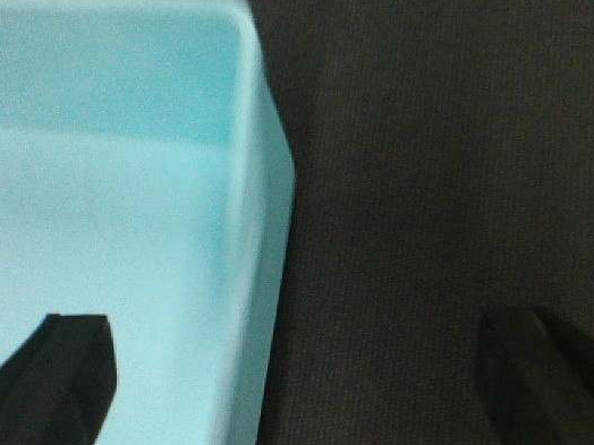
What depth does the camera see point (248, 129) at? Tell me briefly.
Point (248, 129) sits about 5.5 inches away.

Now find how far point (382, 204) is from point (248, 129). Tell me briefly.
The distance is about 4.6 inches.

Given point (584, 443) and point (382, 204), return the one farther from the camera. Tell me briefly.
That would be point (382, 204).

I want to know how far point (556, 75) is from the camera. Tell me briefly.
Roughly 9.5 inches from the viewpoint.

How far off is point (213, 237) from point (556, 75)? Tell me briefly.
Just about 6.4 inches.

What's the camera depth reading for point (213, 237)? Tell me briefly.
Somewhere near 9.9 inches.

